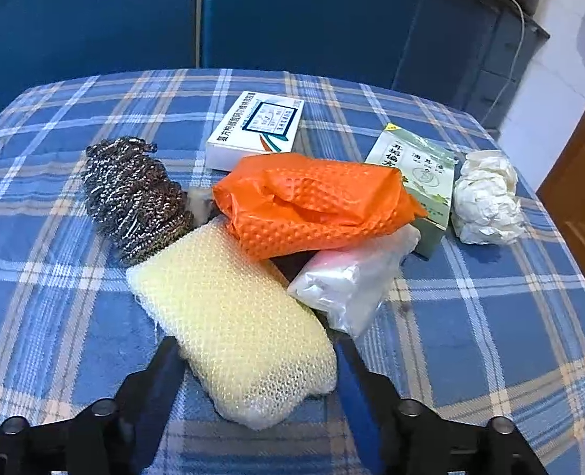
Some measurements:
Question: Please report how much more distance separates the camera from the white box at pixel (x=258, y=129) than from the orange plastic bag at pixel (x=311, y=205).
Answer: 8.4 cm.

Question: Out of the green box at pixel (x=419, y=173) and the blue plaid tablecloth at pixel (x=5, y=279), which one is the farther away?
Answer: The green box.

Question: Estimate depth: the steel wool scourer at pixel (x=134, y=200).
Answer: 12.1 cm.

